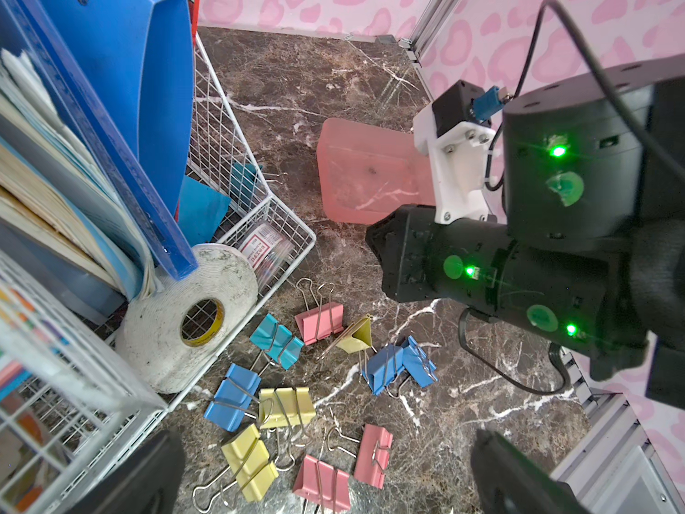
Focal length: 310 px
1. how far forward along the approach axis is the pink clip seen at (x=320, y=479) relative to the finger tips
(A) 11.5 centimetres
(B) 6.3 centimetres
A
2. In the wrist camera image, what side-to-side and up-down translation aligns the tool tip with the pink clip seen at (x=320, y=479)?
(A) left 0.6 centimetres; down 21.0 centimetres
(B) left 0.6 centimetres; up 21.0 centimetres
A
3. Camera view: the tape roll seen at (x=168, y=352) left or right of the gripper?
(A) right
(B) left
B
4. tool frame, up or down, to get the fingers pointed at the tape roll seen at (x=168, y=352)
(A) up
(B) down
B
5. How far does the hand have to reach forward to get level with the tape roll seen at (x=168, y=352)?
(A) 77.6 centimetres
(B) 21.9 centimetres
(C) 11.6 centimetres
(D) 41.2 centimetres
C
